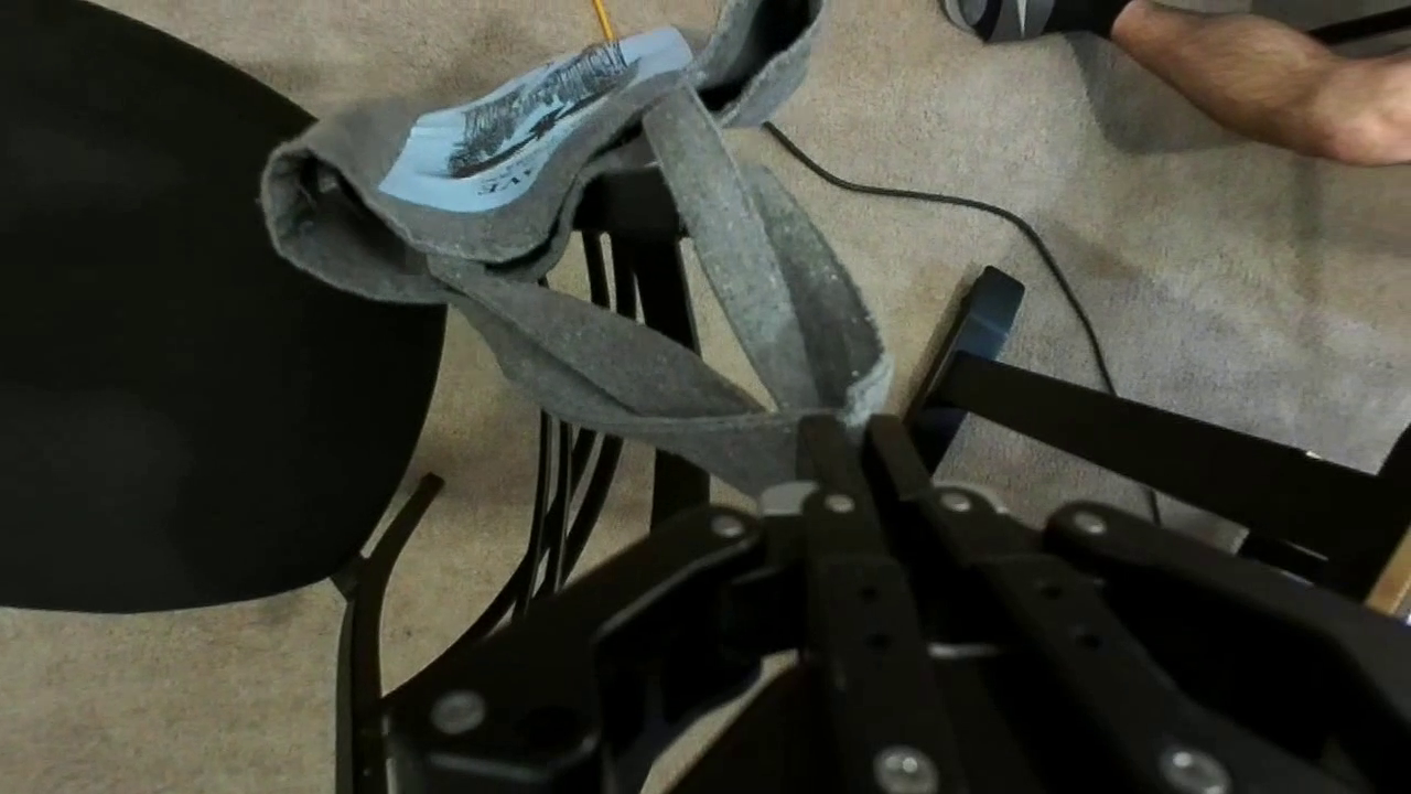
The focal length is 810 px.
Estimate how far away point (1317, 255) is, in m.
1.468
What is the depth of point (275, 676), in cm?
117.8
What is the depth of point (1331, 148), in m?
0.866
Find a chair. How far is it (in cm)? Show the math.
Pixel: (176, 330)
Endpoints: (222, 61), (222, 603)
Size in pixels = 603 - 61 = 542 px
Actual size ≈ 43.4 cm
Distance from the camera = focal length * actual size / size in pixels = 810 * 43.4 / 542 = 64.9 cm
